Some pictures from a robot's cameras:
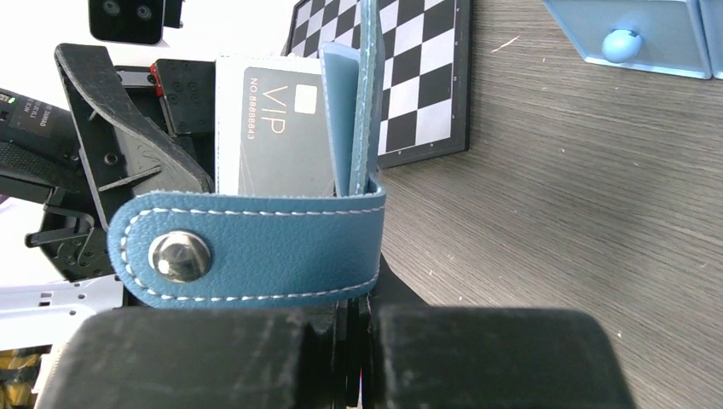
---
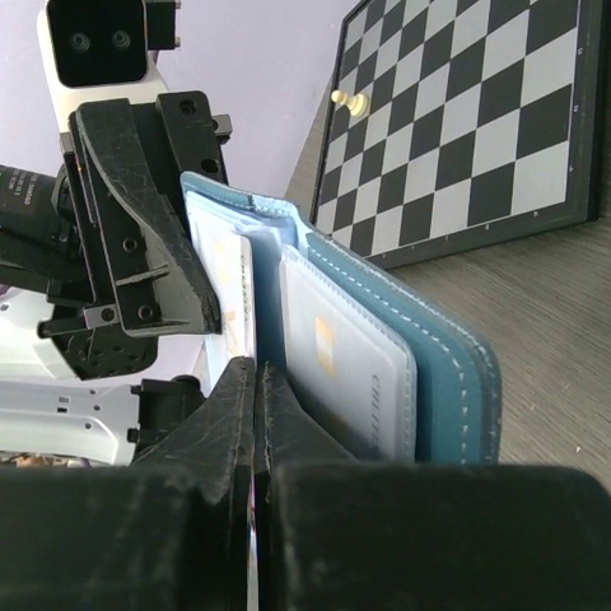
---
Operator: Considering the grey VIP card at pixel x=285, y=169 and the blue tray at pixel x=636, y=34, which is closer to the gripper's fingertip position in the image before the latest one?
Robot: grey VIP card
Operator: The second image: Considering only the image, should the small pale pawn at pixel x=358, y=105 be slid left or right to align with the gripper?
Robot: left
